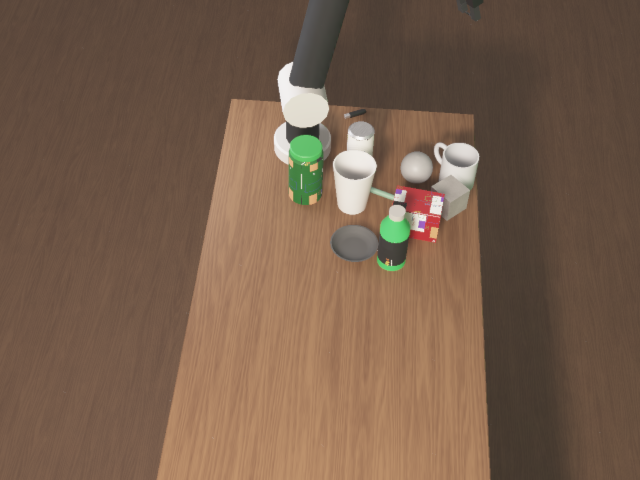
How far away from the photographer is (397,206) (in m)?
1.75

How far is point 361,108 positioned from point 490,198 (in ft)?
3.08

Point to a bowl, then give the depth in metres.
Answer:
(354, 243), 1.870 metres

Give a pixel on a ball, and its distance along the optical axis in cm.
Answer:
(416, 167), 193.3 cm

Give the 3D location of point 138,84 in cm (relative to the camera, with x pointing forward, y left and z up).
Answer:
(324.9, 62.2, 53.3)

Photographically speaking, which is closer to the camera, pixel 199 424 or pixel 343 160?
pixel 199 424

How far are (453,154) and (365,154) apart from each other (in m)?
0.21

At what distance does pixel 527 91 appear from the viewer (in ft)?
10.72

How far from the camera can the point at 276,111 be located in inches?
83.30

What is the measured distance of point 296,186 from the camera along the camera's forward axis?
189.4cm

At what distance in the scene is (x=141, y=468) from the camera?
2337mm

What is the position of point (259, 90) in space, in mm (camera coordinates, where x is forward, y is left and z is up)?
(3242, 207, 512)

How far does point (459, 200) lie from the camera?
1.90 metres

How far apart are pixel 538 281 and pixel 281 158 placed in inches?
41.81

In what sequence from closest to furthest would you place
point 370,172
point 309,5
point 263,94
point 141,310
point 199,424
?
1. point 199,424
2. point 309,5
3. point 370,172
4. point 141,310
5. point 263,94

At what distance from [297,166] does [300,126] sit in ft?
0.38

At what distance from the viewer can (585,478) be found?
2.35m

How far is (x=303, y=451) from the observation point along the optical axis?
1.58 m

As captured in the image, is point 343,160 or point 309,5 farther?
point 343,160
